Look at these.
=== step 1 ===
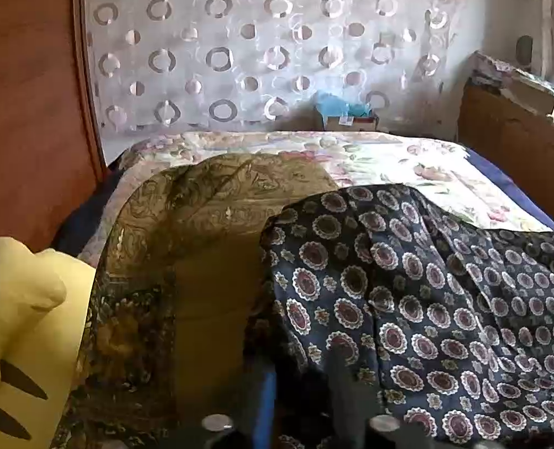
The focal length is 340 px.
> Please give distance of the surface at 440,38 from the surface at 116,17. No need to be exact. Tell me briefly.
Looks like 1.9 m.
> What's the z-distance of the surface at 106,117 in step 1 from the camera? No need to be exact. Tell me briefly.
Close to 1.8 m.
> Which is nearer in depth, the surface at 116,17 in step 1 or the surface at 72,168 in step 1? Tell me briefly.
The surface at 72,168 in step 1 is the nearer one.
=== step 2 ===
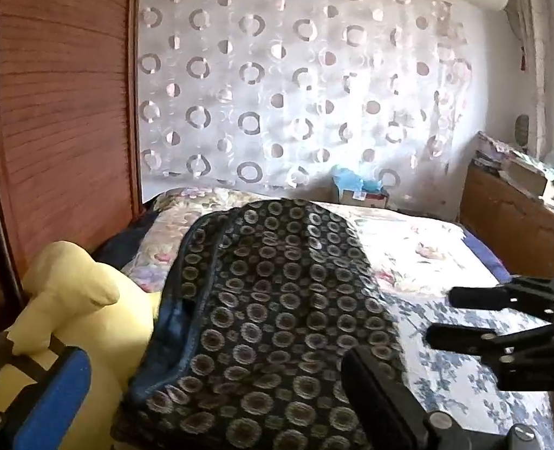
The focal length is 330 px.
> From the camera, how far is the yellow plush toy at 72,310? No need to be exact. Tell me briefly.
Depth: 0.4 m.
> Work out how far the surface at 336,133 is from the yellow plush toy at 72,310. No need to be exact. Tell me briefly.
1.9 m
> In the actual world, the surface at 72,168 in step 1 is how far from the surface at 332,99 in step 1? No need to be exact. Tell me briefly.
Just about 1.4 m.
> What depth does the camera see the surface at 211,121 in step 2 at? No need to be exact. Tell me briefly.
Maybe 2.0 m.
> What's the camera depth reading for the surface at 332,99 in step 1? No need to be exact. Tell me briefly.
Close to 1.9 m.
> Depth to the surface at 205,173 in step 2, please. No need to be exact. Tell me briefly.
Around 2.1 m.
